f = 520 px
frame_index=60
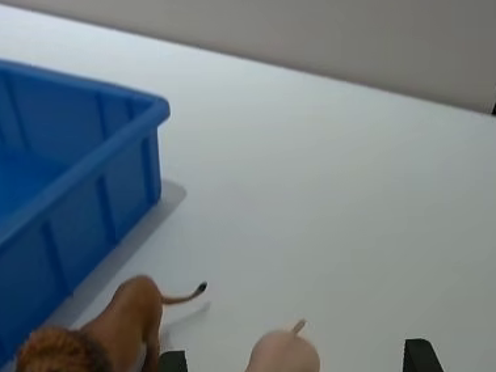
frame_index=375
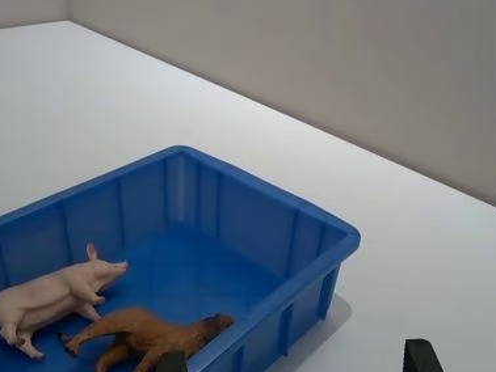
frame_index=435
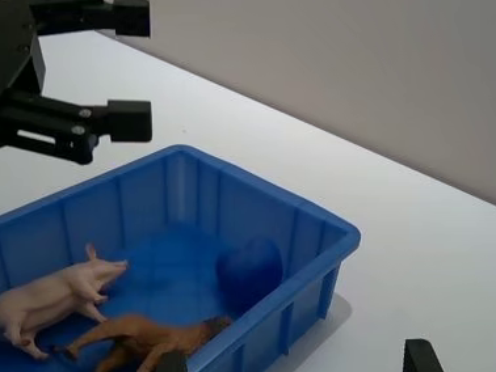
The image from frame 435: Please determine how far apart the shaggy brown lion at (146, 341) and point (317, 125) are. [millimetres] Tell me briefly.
roughly 418 millimeters
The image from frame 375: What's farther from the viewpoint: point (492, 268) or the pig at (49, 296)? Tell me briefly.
Point (492, 268) is the farther one.
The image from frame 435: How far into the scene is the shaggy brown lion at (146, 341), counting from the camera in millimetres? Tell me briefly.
It's 315 millimeters away.
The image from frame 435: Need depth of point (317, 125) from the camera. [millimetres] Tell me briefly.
Looks like 664 millimeters.
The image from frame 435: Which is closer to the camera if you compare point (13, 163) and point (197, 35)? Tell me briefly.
Going with point (13, 163).
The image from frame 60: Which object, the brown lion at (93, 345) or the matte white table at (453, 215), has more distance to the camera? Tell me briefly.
The more distant is the matte white table.
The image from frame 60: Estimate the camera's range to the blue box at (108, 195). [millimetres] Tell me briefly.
Close to 301 millimeters.
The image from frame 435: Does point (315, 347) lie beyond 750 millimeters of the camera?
no
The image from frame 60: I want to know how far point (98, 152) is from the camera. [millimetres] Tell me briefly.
288 millimeters or so.
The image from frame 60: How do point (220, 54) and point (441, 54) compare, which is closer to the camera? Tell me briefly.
Closer: point (441, 54)
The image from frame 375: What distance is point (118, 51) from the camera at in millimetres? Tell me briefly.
834 millimeters, roughly.
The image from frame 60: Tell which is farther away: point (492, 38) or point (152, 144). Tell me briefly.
Point (492, 38) is the farther one.
